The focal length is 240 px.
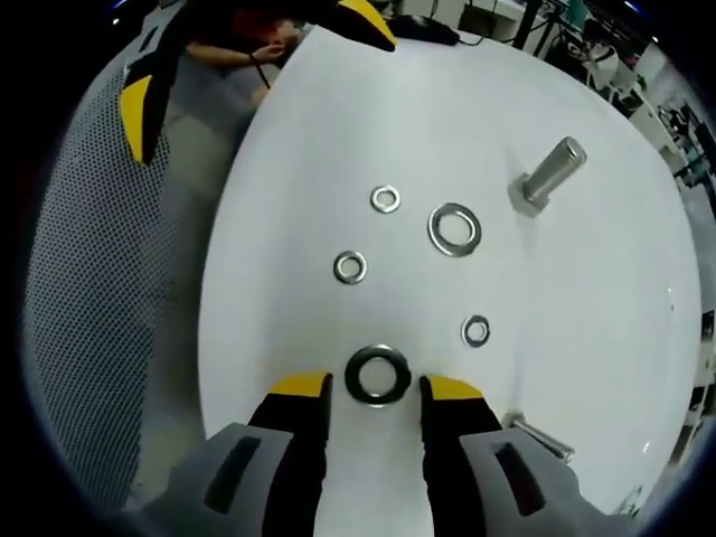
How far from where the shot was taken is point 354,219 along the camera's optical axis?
0.465 feet

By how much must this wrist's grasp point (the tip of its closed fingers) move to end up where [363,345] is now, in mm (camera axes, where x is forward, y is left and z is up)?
(1, 6, 23)

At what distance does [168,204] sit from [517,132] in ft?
0.99

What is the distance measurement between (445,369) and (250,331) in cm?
11.7

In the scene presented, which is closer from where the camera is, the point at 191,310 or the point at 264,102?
the point at 191,310

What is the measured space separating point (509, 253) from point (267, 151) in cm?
19.1

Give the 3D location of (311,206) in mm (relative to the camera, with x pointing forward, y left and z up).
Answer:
(145, 35, 43)

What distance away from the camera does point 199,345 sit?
128 millimetres

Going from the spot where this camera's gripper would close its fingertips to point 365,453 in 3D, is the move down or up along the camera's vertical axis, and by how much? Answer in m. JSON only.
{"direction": "down", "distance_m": 0.045}

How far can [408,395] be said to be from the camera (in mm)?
119

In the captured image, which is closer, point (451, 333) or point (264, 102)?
point (451, 333)

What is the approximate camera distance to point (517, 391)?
116 mm

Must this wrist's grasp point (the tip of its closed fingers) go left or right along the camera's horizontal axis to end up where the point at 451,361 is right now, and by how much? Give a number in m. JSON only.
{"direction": "right", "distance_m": 0.044}

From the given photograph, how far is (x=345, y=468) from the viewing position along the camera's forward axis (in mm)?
110

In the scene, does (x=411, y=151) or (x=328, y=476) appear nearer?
(x=328, y=476)

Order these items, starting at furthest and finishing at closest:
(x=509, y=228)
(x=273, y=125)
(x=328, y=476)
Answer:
(x=273, y=125), (x=509, y=228), (x=328, y=476)

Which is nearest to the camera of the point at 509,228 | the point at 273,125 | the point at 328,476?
the point at 328,476

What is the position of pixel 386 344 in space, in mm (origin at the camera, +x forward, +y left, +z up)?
(126, -11, -38)

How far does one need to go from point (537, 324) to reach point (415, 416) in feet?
0.32

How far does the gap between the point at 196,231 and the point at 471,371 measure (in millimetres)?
218

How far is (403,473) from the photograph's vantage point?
108 mm

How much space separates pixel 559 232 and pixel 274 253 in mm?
208

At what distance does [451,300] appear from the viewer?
130mm

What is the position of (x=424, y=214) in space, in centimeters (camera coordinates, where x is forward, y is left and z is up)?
(14.1, -3.6, 3.7)

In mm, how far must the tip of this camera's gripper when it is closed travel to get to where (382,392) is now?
8

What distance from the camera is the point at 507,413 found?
0.371 ft

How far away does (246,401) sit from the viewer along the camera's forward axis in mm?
120
